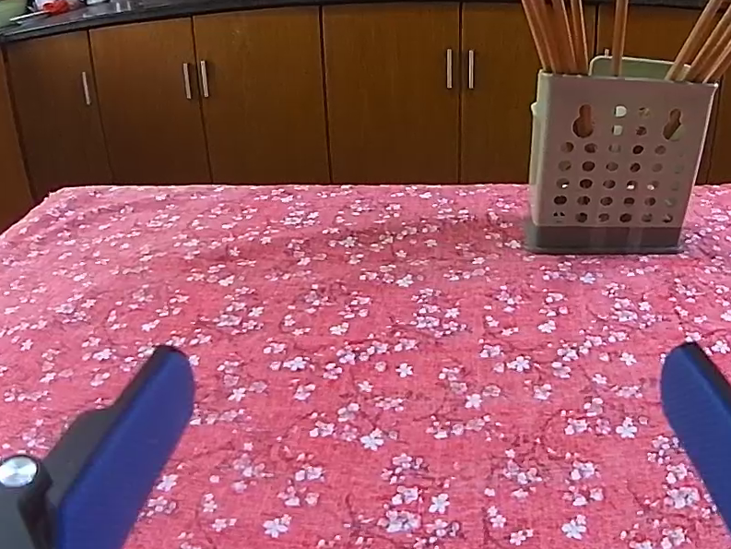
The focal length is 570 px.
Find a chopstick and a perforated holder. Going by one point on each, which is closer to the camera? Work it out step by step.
Chopstick: at (712, 3), depth ≈ 35.4 cm
Perforated holder: at (615, 145), depth ≈ 40.1 cm
Compare the depths: 35.4 < 40.1
Closer to the camera: chopstick
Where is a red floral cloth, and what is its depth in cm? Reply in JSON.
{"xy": [430, 544], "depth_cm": 20.6}
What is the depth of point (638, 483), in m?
0.230
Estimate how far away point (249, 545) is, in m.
0.199
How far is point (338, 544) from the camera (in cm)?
20.4
